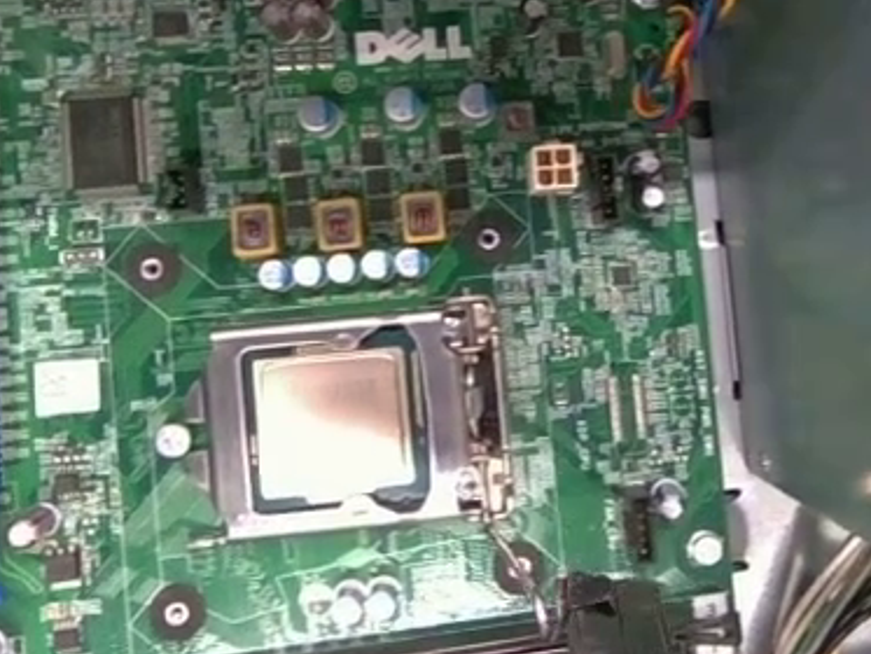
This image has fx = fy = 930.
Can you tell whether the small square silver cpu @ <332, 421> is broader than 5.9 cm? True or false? False.
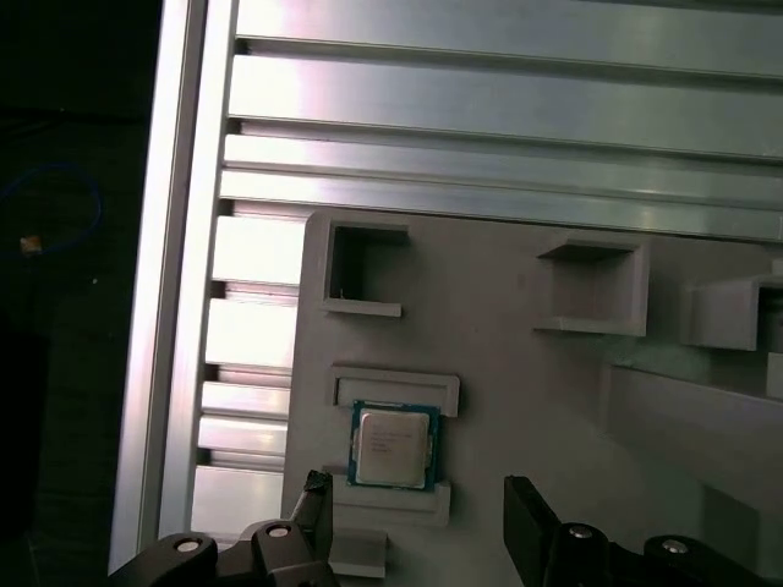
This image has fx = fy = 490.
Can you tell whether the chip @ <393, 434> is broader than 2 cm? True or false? True.
